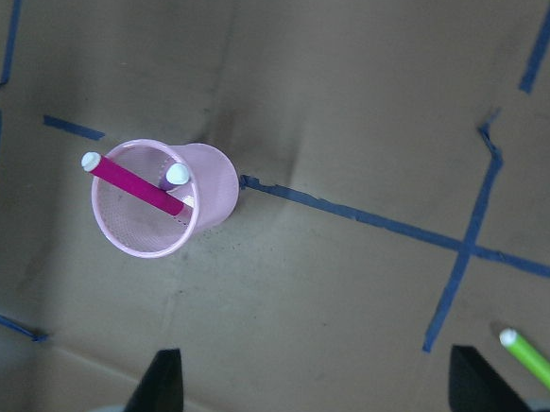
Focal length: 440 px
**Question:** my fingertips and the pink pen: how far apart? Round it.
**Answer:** 22 centimeters

